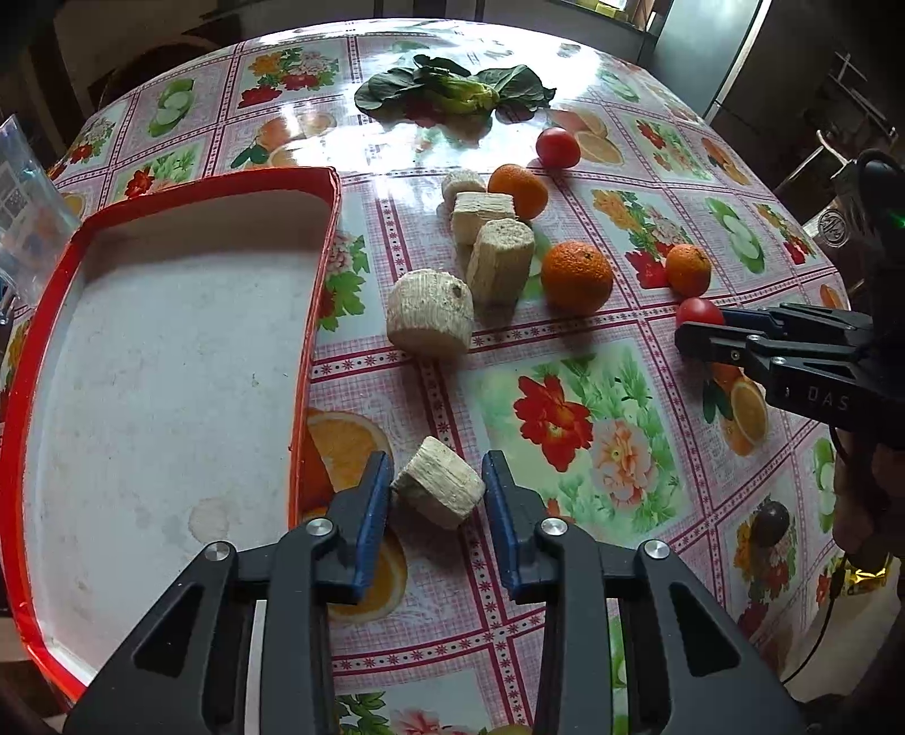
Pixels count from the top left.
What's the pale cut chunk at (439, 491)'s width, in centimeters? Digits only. 2.6
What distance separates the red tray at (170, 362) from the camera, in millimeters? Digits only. 133
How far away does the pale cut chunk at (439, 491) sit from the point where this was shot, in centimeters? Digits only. 10.5
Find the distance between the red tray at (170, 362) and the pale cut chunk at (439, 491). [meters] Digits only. 0.139
